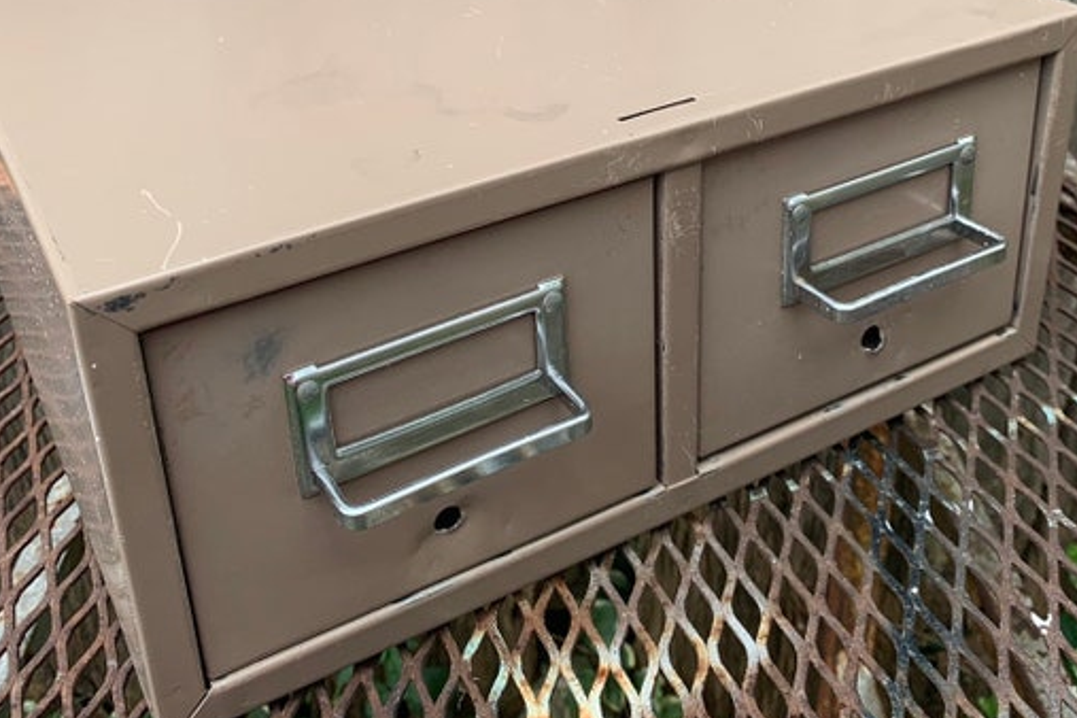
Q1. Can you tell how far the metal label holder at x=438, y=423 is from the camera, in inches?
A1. I'd say 18.3 in.

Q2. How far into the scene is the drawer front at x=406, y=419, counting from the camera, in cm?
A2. It's about 46.3 cm away.

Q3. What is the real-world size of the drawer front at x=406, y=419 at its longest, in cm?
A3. Somewhere around 14.0 cm.

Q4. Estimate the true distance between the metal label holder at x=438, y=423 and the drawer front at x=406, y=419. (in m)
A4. Estimated: 0.008 m.

